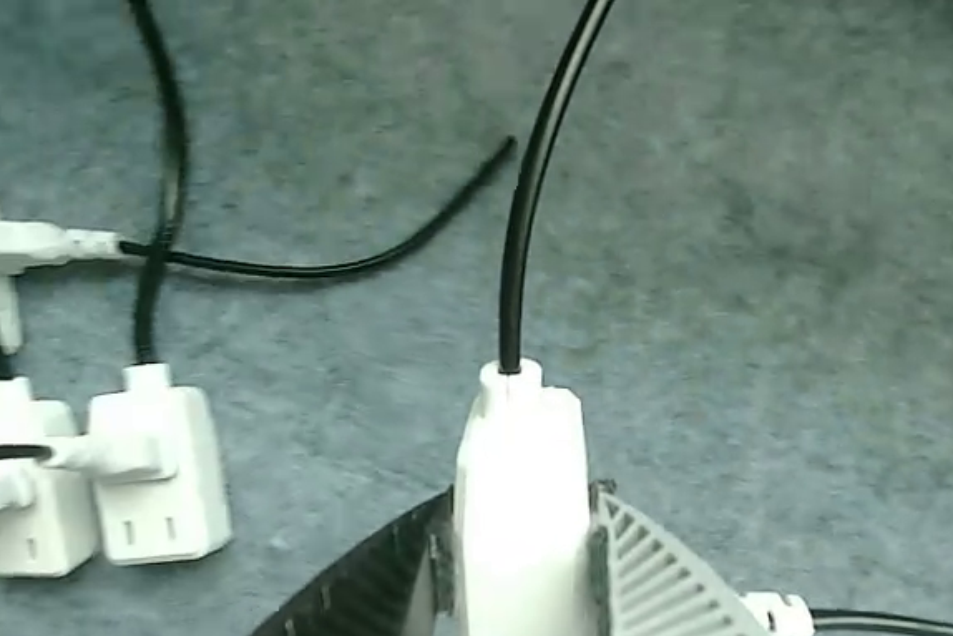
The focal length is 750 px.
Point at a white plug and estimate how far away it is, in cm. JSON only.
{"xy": [522, 550], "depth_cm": 11.9}
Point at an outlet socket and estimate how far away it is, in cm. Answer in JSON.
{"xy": [150, 513], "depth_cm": 21.3}
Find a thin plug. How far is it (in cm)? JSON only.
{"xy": [37, 248], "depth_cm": 20.9}
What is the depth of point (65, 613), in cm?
23.7
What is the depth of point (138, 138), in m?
0.224
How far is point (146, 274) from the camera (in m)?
0.220
